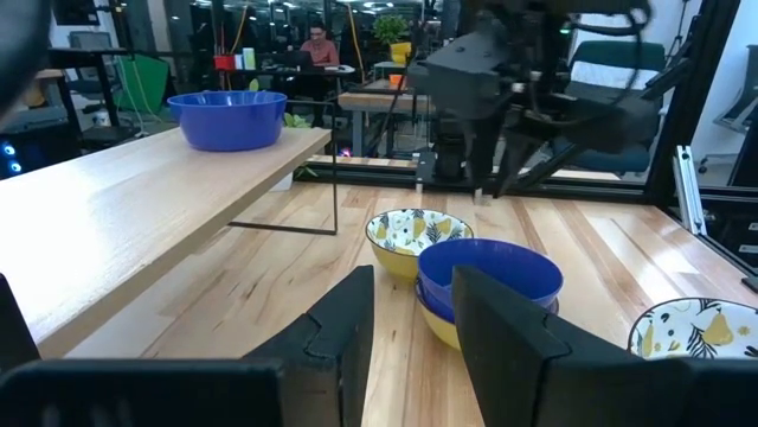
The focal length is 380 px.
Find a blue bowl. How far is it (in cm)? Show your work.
Position in the image: (230, 120)
Opposite edges: (178, 121), (282, 121)
Size in pixels = 282 - 178 = 104 px
True size ≈ 10.0 cm
Depth = focal length · true size / size in pixels = 380 · 10.0 / 104 = 36.5 cm
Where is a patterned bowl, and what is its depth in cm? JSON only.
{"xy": [404, 230], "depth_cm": 49.0}
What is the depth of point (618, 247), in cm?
53.1
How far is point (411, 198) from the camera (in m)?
0.693
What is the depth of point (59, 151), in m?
2.884
